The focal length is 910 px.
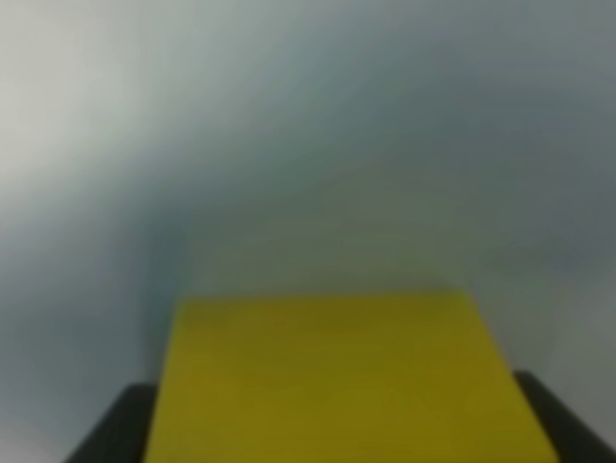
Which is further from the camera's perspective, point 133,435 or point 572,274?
point 572,274

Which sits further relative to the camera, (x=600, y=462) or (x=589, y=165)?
(x=589, y=165)

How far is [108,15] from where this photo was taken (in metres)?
0.114

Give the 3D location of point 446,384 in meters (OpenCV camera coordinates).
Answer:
(0.016, 0.018, 0.108)

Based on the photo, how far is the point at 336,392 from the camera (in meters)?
0.107

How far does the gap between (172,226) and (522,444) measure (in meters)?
0.054

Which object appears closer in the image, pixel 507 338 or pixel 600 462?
pixel 600 462

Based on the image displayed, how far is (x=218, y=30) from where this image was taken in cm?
11.6

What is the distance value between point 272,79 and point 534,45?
3.5 centimetres

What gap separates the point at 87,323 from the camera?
0.415 ft

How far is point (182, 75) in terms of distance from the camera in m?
0.117

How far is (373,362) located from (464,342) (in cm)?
1.3

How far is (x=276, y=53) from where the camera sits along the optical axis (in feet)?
0.385

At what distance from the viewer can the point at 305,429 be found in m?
0.100

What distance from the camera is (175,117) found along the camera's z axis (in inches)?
4.68

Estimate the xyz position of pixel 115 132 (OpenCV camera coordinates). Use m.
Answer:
(-0.025, -0.013, 0.119)

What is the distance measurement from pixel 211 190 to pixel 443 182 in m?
0.032

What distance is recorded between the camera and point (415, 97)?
121 mm

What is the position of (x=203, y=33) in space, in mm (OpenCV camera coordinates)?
(-13, -25, 116)

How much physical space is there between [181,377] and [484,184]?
0.049m
